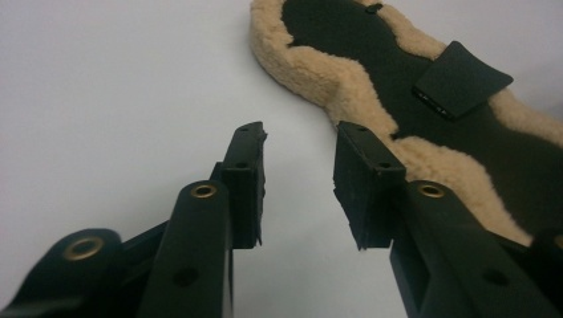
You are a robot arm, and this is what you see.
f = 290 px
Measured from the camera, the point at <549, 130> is 21 cm away.
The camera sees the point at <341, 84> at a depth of 19 cm.
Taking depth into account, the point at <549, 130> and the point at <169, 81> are 27 cm apart.
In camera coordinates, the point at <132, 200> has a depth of 14 cm.
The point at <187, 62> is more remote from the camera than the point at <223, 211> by 13 cm.
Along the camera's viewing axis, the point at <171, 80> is 19 cm out.
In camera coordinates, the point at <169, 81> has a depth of 19 cm.
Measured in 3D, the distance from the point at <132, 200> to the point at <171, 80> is 9 cm.
